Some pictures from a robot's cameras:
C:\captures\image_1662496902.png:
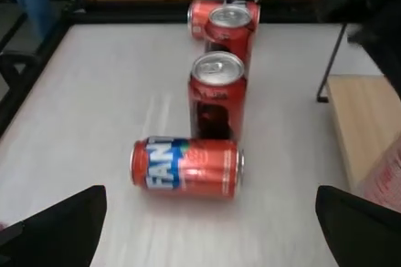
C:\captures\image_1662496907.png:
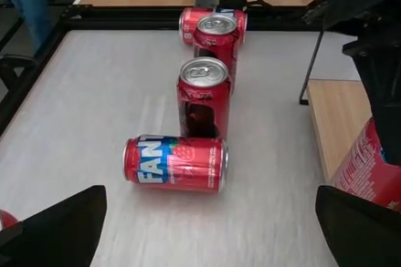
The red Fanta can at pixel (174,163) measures 0.063 m across.
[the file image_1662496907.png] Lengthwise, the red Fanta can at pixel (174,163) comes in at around 0.117 m.
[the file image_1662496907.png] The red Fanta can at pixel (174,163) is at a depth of 0.337 m.
